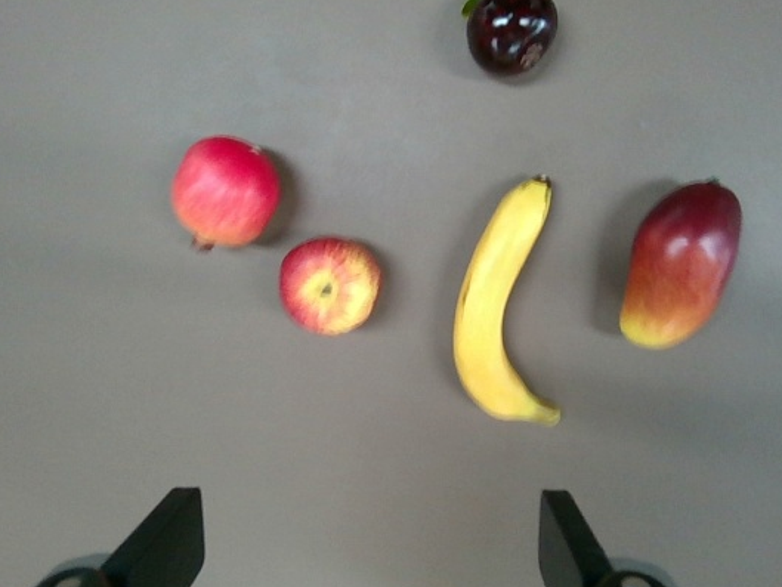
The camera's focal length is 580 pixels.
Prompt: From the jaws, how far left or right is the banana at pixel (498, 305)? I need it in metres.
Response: 0.077 metres to the right.

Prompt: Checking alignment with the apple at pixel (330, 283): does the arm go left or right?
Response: Left.

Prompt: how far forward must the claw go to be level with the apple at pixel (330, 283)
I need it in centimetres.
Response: About 24.7 centimetres.

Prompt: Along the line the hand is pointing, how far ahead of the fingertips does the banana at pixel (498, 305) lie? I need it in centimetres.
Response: About 26.2 centimetres.

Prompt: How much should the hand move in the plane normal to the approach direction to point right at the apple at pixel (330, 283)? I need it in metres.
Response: 0.044 metres to the left, 0.055 metres up.

